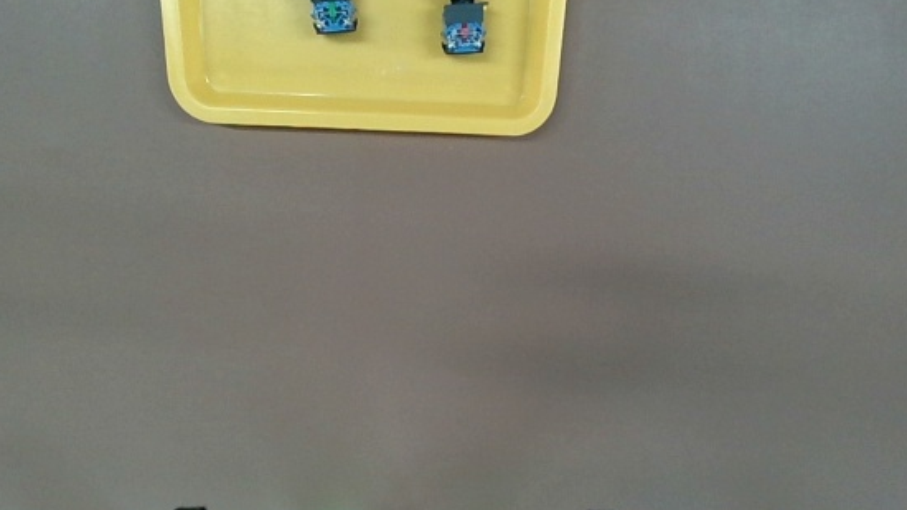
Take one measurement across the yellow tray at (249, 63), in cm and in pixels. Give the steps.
Real size ≈ 33.5 cm
Opposite edges: (164, 14), (563, 14)
Size in pixels = 563 − 164 = 399 px
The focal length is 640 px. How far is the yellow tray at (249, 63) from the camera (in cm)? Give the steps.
Distance = focal length × real size ÷ size in pixels = 640 × 33.5 ÷ 399 = 53.7 cm
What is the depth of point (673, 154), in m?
0.61
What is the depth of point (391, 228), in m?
0.62
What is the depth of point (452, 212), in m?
0.62
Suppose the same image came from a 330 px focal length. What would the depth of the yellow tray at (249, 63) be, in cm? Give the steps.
Distance = focal length × real size ÷ size in pixels = 330 × 33.5 ÷ 399 = 27.7 cm
